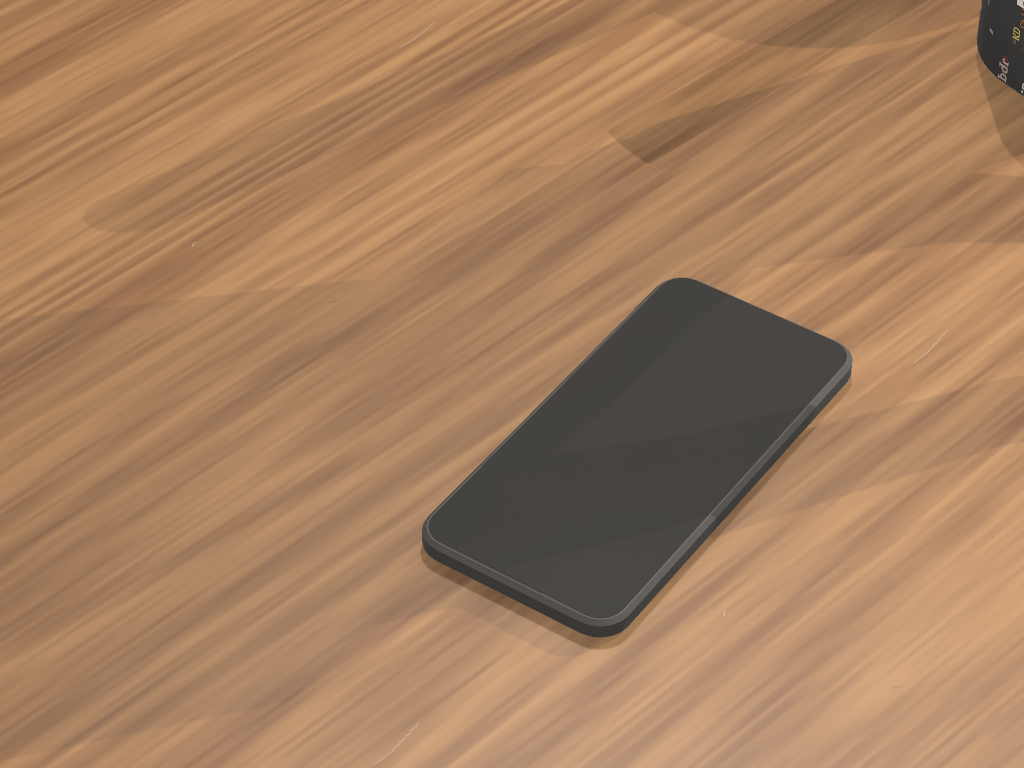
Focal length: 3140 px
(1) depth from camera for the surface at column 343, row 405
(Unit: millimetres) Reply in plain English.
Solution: Around 1046 mm.
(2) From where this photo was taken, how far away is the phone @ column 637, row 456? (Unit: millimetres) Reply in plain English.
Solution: Estimated at 1017 mm.
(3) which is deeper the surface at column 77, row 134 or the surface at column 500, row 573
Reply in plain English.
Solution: That's the surface at column 77, row 134.
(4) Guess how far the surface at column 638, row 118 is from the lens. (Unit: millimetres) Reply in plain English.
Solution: Looks like 1160 mm.
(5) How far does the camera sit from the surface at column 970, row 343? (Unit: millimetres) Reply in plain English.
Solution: Looks like 1070 mm.
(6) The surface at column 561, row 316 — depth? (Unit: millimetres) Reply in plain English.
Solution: 1079 mm, roughly.
